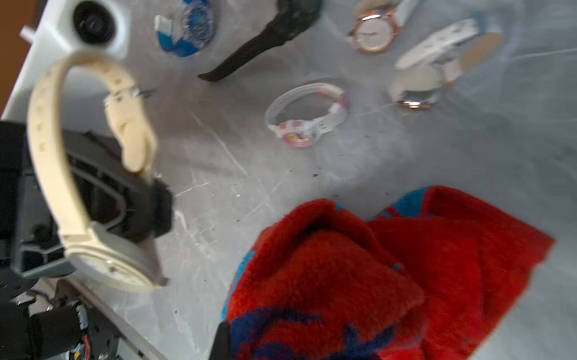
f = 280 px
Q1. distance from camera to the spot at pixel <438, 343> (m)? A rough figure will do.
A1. approximately 0.18 m

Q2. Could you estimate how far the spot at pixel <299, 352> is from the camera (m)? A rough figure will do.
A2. approximately 0.08 m

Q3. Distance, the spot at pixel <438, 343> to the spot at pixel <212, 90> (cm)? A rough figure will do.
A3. approximately 30 cm

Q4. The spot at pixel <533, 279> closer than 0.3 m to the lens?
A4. yes

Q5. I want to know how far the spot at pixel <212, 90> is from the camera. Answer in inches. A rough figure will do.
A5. approximately 13 in

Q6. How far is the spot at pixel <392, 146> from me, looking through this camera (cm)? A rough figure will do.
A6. approximately 22 cm

